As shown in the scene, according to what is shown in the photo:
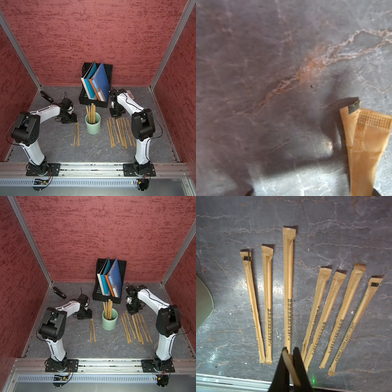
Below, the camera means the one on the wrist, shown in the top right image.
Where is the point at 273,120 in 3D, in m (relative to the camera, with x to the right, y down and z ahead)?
(-0.010, 0.012, 0.085)

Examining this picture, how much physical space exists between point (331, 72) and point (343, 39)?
0.016 m

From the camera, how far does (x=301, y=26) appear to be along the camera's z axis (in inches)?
2.95

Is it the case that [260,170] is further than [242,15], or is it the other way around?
[260,170]

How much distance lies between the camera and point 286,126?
3.42 inches

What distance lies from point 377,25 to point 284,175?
0.094 meters

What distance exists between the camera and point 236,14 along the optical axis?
0.234 feet

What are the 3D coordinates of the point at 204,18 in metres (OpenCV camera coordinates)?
(-0.036, -0.030, 0.071)

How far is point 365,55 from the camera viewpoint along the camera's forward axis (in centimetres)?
8.2

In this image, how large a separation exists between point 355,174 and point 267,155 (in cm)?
5.1

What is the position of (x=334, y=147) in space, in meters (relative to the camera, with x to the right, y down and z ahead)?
(0.026, 0.029, 0.094)

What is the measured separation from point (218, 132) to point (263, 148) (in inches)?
0.95

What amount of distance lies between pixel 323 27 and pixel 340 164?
0.252 ft

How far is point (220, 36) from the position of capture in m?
0.073

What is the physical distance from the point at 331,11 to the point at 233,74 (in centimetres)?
5.3

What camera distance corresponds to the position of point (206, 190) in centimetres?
9.1

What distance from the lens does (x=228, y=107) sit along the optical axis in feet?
0.265

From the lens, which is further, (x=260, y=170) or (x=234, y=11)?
(x=260, y=170)

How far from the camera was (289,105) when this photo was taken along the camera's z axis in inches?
3.30

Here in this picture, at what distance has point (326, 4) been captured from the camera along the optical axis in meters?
0.074
